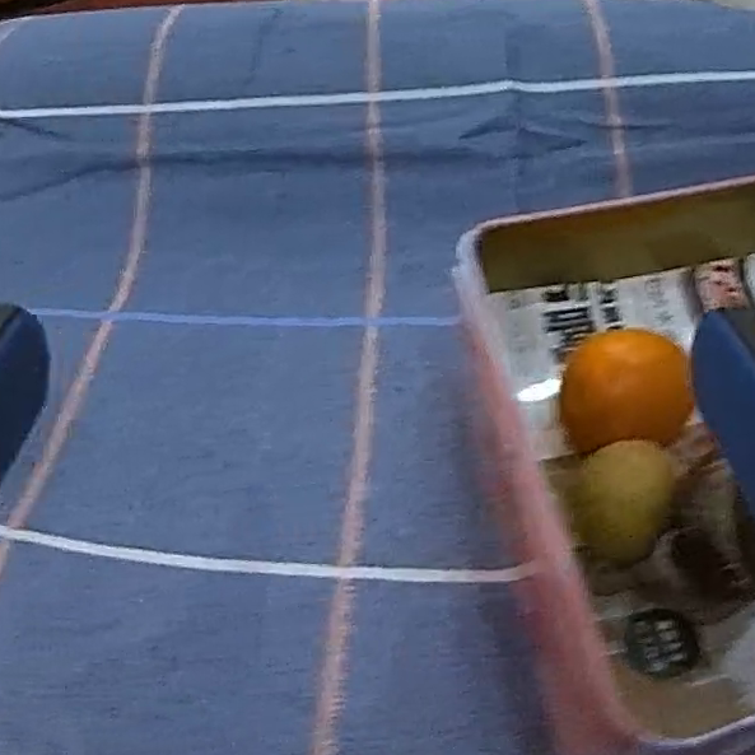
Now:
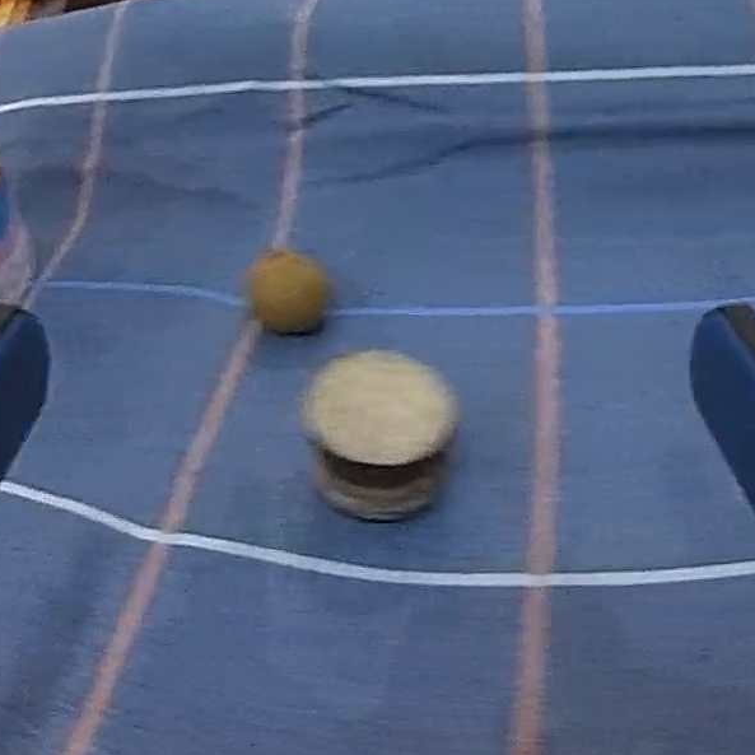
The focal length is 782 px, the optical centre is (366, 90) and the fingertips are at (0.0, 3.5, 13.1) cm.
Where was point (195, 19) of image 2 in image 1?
out of view
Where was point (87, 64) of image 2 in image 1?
out of view
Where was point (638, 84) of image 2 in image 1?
[236, 114]
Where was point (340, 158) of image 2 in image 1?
out of view
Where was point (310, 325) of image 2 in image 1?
out of view
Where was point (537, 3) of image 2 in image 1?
[162, 40]
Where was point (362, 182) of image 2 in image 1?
[5, 200]
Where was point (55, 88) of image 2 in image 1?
out of view
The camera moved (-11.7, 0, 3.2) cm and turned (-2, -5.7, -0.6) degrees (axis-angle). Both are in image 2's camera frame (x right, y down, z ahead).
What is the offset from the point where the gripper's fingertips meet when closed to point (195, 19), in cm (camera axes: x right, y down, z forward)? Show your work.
Same point in image 1: out of view, so can't triangulate
Depth ≈ 32.4 cm
Right of the camera = (x - centre x) × depth / focal length = (195 - 366) × 32.4 / 782 = -7.1 cm
Down from the camera = (y - centre y) × depth / focal length = (19 - 90) × 32.4 / 782 = -2.9 cm
Offset = (right, down, depth) - fingertips = (-7.1, -2.9, 32.4) - (0.0, 3.5, 13.1) = (-7.1, -6.4, 19.3) cm
Would closing now pinch that exact spot? no
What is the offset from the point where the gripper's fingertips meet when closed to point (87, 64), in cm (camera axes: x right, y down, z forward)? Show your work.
Same point in image 1: out of view, so can't triangulate
Depth ≈ 33.0 cm
Right of the camera ≈ -12.3 cm
Down from the camera ≈ -1.2 cm
Offset = (right, down, depth) - fingertips = (-12.3, -1.2, 33.0) - (0.0, 3.5, 13.1) = (-12.3, -4.7, 19.9) cm
Would closing now pinch that exact spot? no
